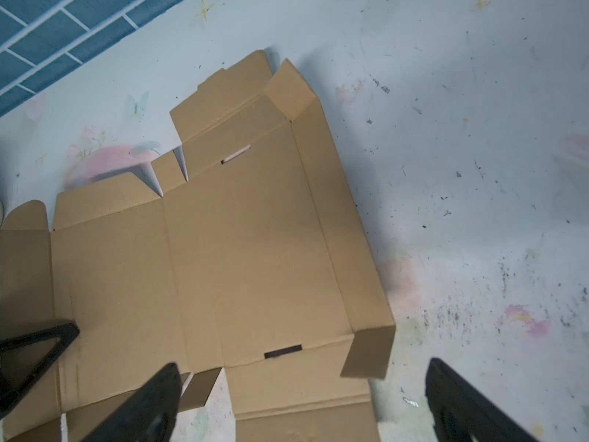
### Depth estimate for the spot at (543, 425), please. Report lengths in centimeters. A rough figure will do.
17 cm

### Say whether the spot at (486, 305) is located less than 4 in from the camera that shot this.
No

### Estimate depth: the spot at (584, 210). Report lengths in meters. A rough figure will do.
0.18 m

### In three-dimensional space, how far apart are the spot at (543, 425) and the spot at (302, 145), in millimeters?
280 mm

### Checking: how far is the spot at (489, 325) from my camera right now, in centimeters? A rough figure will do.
19 cm

